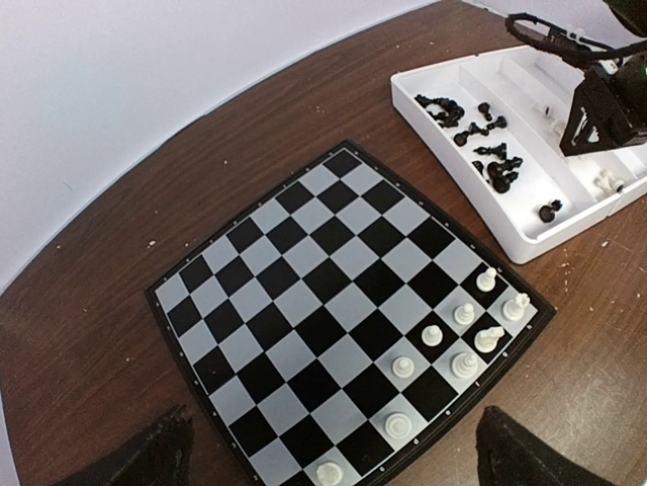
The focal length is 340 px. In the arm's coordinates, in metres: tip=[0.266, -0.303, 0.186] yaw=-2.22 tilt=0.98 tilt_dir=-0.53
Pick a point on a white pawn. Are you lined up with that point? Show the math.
White pawn: at (516, 306)
Going straight down, the gripper lands at: (371, 434)
Gap right in the image ≈ 0.119 m
Gap up in the image ≈ 0.086 m
Image right, in the arm's axes = (cos(yaw), sin(yaw)) = (cos(-2.22), sin(-2.22)) = (-0.605, -0.797)
Image up, in the arm's axes = (-sin(yaw), cos(yaw)) = (0.797, -0.605)
Move = gap right · image right + gap up · image up = 0.119 · (-0.605, -0.797) + 0.086 · (0.797, -0.605) = (-0.003, -0.147) m
Target = tip + move = (0.266, -0.303) + (-0.003, -0.147) = (0.263, -0.450) m
Distance to move = √((-0.003)² + (-0.147)²) = 0.147 m
Lined up (within 0.02 m)? 0.147 ≥ 0.02, so no
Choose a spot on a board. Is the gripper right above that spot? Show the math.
Board: at (288, 314)
Going straight down, the gripper lands at: (371, 434)
Gap right in the image ≈ -0.068 m
Gap up in the image ≈ 0.098 m
Image right, in the arm's axes = (cos(yaw), sin(yaw)) = (cos(-2.22), sin(-2.22)) = (-0.605, -0.797)
Image up, in the arm's axes = (-sin(yaw), cos(yaw)) = (0.797, -0.605)
Move = gap right · image right + gap up · image up = -0.068 · (-0.605, -0.797) + 0.098 · (0.797, -0.605) = (0.119, -0.005) m
Target = tip + move = (0.266, -0.303) + (0.119, -0.005) = (0.385, -0.308) m
Distance to move = √(0.119² + (-0.005)²) = 0.119 m
Lined up (within 0.02 m)? 0.119 ≥ 0.02, so no
